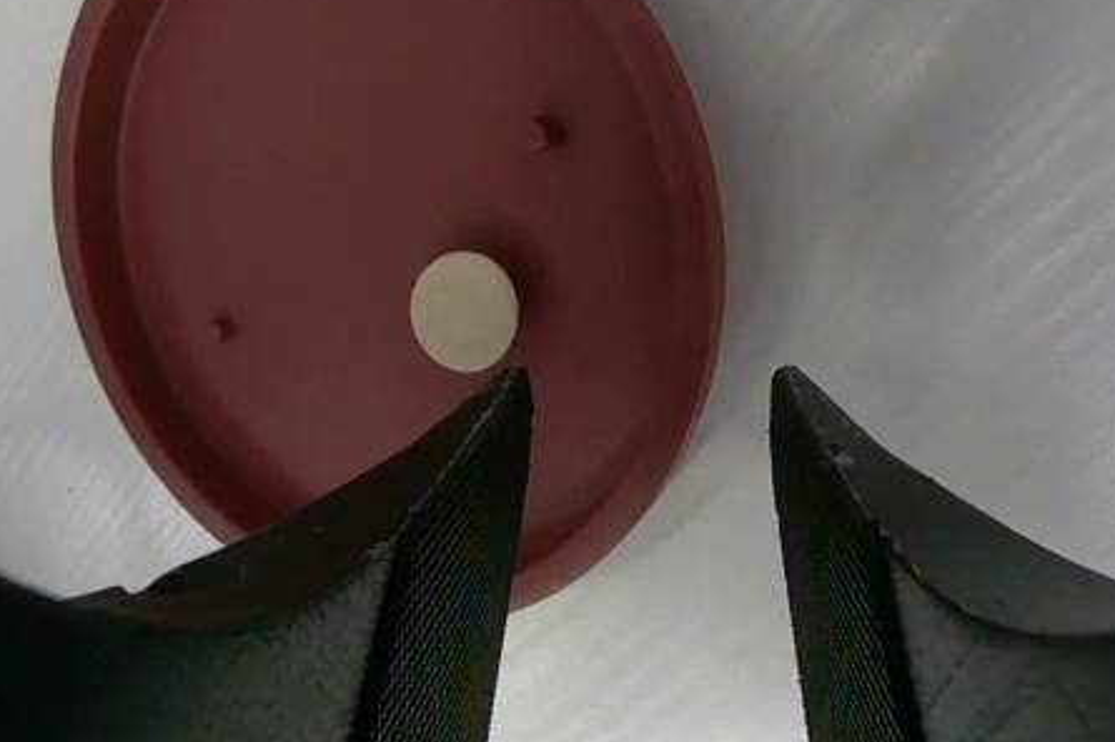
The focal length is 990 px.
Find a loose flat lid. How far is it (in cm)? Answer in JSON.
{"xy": [369, 169], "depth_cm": 18.2}
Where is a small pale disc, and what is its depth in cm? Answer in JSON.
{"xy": [464, 314], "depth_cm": 17.2}
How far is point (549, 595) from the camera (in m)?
0.17
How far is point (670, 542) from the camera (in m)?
0.18
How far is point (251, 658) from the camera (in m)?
0.05
